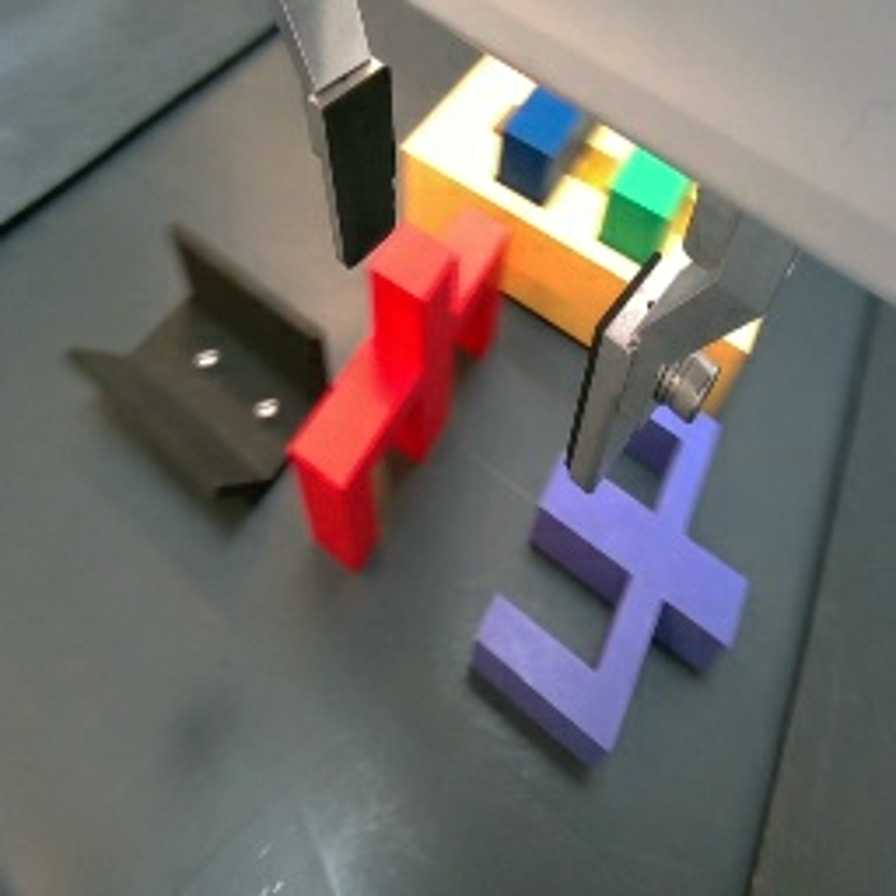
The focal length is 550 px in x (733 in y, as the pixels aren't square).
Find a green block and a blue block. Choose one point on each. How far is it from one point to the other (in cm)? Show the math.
Green block: at (645, 197), depth ~ 30.6 cm
Blue block: at (544, 134), depth ~ 32.9 cm
Difference in the image plane ~ 6.4 cm
Depth difference = 32.9 - 30.6 = 2.3 cm
Straight-line distance = sqrt(difference in the image plane**2 + depth difference**2) = sqrt(6.4**2 + 2.3**2) = 6.8 cm
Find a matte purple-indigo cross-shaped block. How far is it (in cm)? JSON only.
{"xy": [663, 586], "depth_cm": 26.2}
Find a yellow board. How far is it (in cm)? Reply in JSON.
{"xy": [554, 267], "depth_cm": 34.3}
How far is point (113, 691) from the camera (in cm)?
26.1
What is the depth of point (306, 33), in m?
0.14
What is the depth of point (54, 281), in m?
0.38
